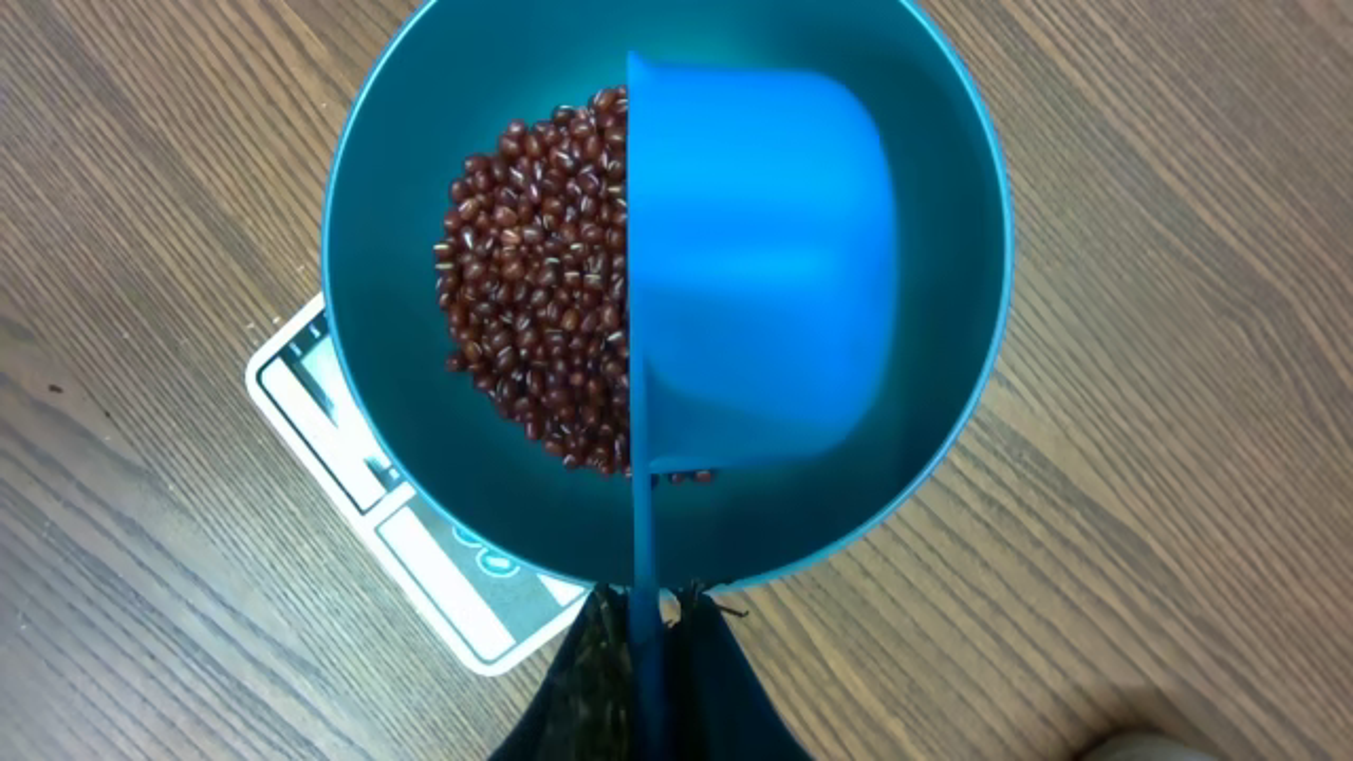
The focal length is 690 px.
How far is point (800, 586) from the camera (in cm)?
26.9
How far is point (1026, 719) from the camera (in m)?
0.27
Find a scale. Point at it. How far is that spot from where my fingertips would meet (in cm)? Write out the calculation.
Where the fingertips would meet: at (669, 628), depth ≈ 9.5 cm
Scale: at (491, 603), depth ≈ 25.5 cm
Forward = object depth - fingertip depth = 25.5 - 9.5 = 16.0 cm
Right of the fingertips ≈ -6.6 cm
Down from the fingertips ≈ 5.0 cm
Straight-line distance = √(forward² + right² + down²) = √(16.0² + (-6.6)² + 5.0²) = 18.0 cm
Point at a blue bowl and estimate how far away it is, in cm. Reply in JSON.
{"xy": [487, 62], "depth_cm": 19.2}
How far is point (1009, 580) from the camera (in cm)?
26.6
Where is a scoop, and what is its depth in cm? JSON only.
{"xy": [764, 231], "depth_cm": 17.8}
